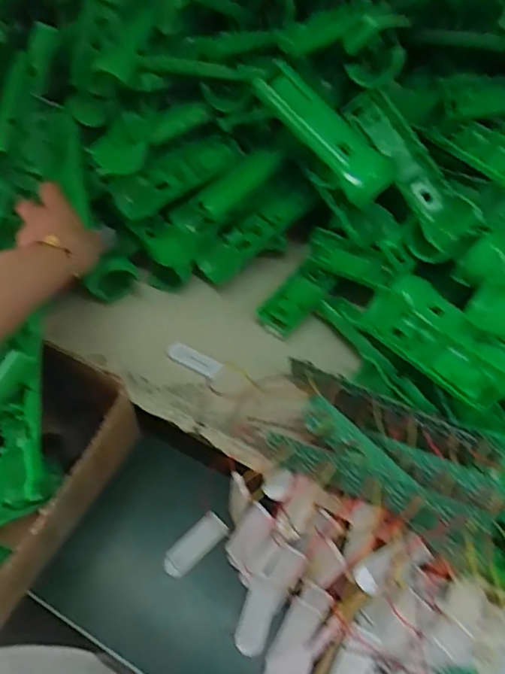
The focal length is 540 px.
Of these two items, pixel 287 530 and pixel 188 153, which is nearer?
pixel 287 530

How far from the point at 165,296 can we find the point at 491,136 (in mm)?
349

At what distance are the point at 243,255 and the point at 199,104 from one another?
16.0 centimetres

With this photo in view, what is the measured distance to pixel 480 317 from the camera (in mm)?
463

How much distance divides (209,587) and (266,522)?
8.1 centimetres

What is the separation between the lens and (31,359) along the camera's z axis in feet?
1.383

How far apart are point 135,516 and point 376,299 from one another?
298mm

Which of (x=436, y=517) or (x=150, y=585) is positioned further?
(x=150, y=585)

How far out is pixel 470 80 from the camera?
1.642 ft

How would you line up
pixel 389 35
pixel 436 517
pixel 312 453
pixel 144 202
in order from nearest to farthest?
pixel 436 517 < pixel 312 453 < pixel 389 35 < pixel 144 202

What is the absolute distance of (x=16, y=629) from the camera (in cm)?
42.1

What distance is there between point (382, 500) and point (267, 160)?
348mm

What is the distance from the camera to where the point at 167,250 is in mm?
544

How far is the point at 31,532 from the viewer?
37.3 centimetres

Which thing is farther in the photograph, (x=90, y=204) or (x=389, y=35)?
(x=90, y=204)

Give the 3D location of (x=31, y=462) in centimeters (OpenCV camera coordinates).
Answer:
(-17.0, 9.7, 41.4)

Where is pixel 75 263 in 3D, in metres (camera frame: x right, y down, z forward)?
(-0.140, -0.058, 0.428)

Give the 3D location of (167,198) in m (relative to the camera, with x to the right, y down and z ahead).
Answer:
(-0.086, -0.141, 0.549)

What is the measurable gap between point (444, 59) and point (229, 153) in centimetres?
23.1

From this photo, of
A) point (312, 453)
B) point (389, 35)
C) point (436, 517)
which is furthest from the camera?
point (389, 35)

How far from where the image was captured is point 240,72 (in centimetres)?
52.4

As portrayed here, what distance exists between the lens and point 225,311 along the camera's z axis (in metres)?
0.585

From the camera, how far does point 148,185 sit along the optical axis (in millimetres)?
544
